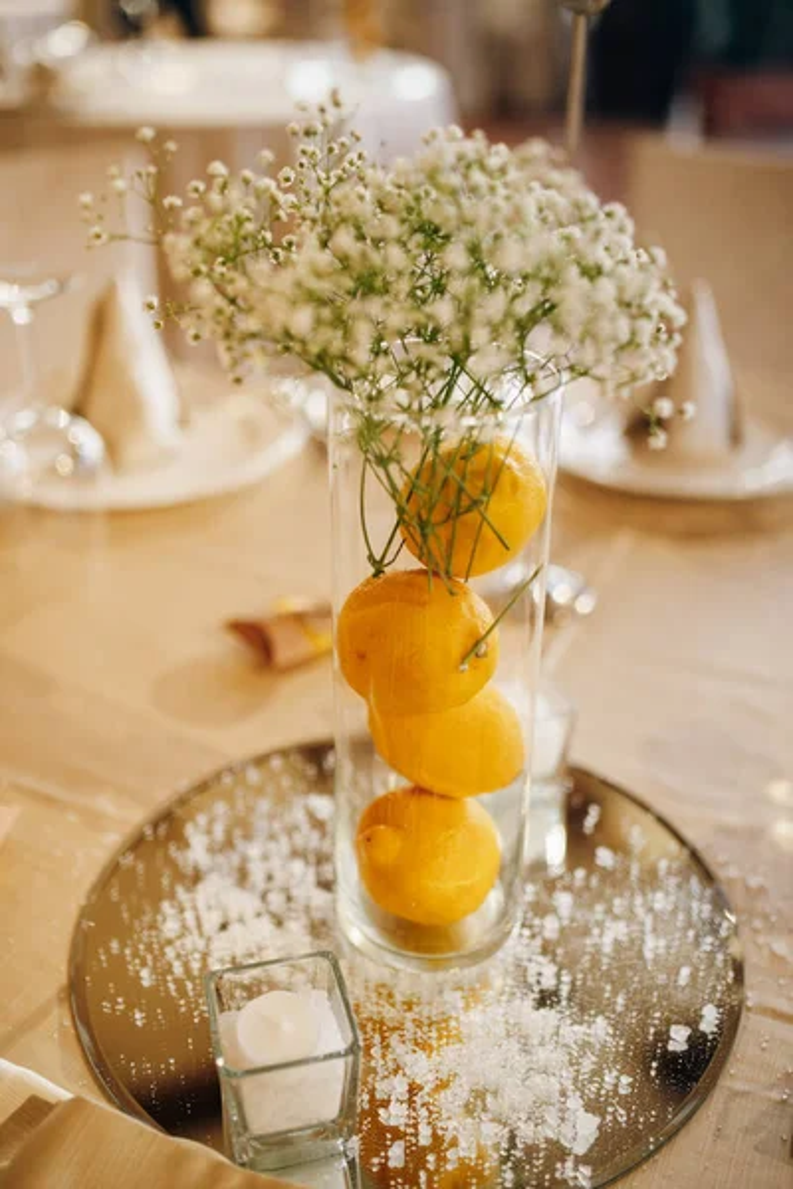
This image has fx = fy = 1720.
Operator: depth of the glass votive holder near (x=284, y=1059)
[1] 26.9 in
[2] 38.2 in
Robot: [1] 26.9 in
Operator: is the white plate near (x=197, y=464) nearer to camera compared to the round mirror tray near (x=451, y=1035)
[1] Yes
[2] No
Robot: [2] No
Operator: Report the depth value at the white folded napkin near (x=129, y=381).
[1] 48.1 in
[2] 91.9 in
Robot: [1] 48.1 in
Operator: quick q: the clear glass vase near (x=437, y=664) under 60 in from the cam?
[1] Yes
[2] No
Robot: [1] Yes
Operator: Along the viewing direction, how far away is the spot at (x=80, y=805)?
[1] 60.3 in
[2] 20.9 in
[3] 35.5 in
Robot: [3] 35.5 in
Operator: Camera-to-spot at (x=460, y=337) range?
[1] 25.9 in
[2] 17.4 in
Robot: [1] 25.9 in
